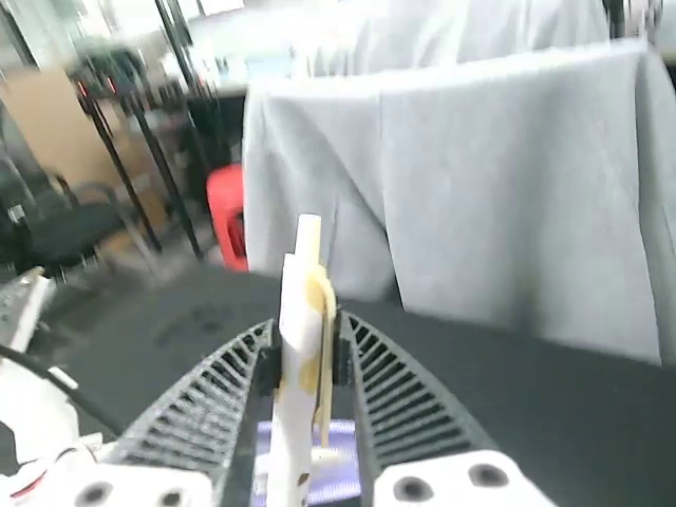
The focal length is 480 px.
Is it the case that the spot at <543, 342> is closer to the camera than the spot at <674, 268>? yes
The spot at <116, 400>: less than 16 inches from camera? no
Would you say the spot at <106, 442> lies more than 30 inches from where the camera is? no
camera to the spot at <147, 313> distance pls 25.8 inches
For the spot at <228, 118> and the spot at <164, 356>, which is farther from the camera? the spot at <228, 118>
